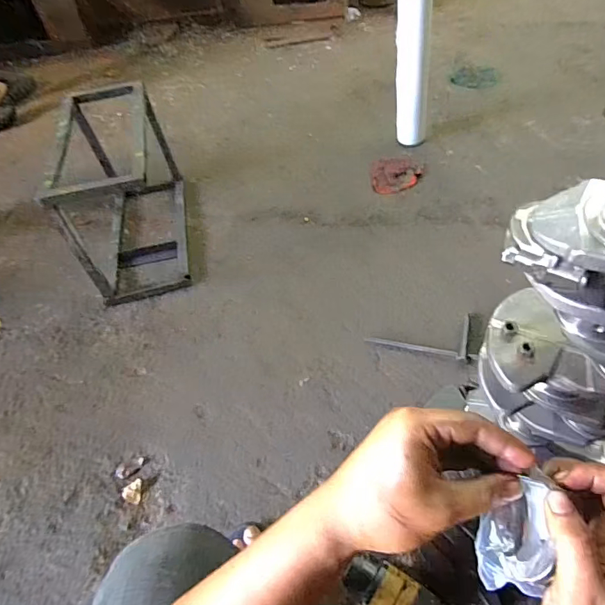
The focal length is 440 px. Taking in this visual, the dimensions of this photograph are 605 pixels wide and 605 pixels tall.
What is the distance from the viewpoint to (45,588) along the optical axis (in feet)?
2.65

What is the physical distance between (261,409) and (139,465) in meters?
0.27

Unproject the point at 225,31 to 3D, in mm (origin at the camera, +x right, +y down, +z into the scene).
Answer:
(-400, -1473, 2492)

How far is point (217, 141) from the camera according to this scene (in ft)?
5.88

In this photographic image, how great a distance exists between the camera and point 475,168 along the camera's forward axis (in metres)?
1.48

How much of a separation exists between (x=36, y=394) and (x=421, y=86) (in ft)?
4.68

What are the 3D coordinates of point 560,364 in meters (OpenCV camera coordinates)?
(0.248, 0.060, 0.392)

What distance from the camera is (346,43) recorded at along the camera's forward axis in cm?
226.3

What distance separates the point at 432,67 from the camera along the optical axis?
6.455ft

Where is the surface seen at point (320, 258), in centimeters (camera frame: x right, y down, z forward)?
(6.2, -12.6, 128.8)

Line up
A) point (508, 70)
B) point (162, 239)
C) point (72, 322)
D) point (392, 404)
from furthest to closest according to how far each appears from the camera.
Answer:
point (508, 70)
point (162, 239)
point (72, 322)
point (392, 404)

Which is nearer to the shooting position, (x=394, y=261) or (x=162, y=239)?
(x=394, y=261)

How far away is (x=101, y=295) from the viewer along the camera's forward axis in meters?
1.25

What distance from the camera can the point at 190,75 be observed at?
7.245ft

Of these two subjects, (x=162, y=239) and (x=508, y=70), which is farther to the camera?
(x=508, y=70)

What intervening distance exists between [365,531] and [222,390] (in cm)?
80.7

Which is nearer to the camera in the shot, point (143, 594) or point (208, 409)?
point (143, 594)

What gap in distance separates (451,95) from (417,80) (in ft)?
1.56

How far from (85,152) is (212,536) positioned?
1.71 metres

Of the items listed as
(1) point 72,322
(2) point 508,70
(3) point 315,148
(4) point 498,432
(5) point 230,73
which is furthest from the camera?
(5) point 230,73

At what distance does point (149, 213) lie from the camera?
4.966 ft

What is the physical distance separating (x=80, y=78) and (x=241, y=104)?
961 millimetres

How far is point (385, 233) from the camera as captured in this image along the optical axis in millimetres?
1338
